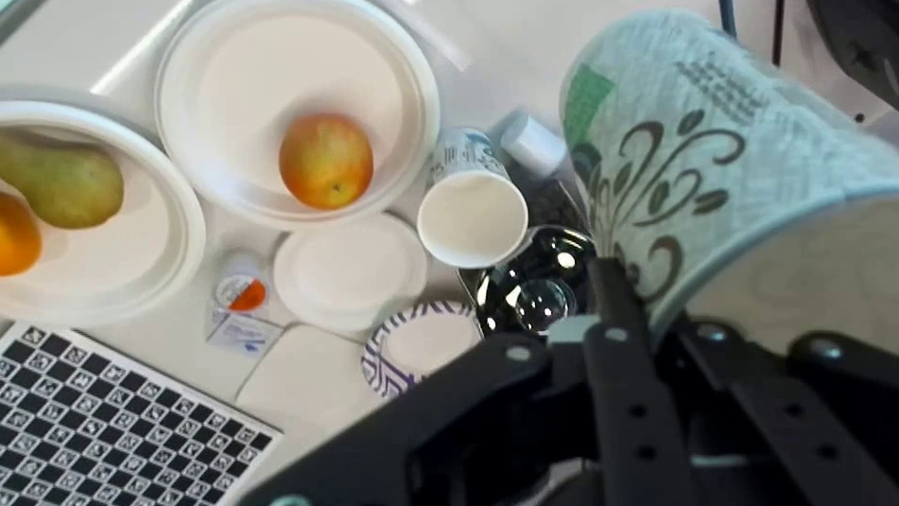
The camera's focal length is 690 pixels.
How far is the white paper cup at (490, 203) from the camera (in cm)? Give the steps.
True span ≈ 8.4 cm
Endpoints: (428, 188), (528, 213)
Span in pixels = √((528 - 428)² + (213 - 188)²) = 103 px
Depth = focal length · true span / span in pixels = 690 · 8.4 / 103 = 56.3 cm
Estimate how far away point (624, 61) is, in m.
0.189
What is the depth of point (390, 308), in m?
0.735
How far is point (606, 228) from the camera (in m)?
0.167
